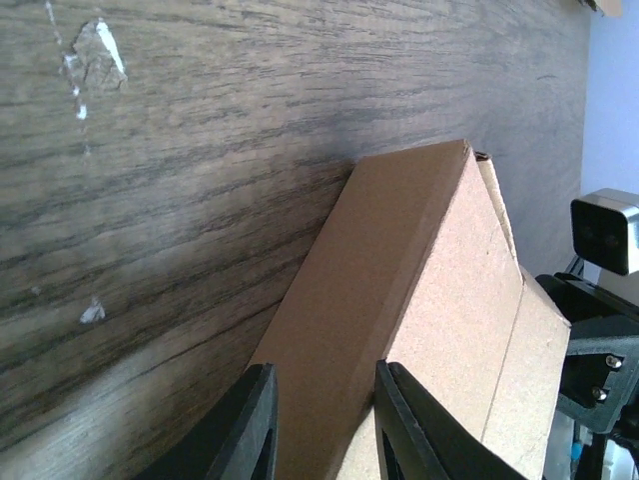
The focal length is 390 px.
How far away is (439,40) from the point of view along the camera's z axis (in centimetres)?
21.2

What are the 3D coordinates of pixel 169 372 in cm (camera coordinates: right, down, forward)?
(-4.5, 3.7, 11.2)

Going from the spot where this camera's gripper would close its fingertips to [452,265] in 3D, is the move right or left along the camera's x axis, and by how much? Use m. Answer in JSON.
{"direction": "right", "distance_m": 0.040}

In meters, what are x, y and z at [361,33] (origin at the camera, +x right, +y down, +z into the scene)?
(0.016, -0.087, 0.162)

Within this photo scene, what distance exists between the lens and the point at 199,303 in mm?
117

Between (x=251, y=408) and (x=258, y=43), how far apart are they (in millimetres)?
108

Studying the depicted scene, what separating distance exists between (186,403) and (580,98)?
0.58 metres

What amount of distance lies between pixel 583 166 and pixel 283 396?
25.42 inches

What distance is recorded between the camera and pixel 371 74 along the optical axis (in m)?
0.17

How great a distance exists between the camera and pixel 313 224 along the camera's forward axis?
15.1 cm

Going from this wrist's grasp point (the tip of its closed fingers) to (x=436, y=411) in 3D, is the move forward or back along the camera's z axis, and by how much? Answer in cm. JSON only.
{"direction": "back", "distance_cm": 2.8}

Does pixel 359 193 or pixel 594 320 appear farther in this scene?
pixel 594 320

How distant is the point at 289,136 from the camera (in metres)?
0.14

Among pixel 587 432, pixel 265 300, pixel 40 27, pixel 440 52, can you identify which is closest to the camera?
pixel 40 27

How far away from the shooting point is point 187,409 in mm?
118

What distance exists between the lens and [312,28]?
0.462 feet

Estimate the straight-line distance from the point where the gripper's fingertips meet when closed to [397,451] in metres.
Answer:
0.03

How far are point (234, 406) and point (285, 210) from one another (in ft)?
0.27

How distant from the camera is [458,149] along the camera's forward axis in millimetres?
126

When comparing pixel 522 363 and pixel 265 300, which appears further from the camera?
pixel 522 363

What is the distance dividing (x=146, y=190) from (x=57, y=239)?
24 millimetres

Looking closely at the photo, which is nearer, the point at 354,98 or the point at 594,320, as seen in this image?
the point at 354,98

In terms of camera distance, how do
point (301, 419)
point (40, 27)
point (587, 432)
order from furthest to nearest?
point (587, 432) > point (301, 419) > point (40, 27)

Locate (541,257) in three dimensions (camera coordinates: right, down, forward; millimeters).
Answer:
(242, 16, 432)

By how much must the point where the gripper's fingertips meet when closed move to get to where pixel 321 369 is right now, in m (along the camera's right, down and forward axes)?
(-0.001, 0.001, 0.016)

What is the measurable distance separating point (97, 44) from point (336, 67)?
0.289ft

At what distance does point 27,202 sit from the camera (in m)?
0.08
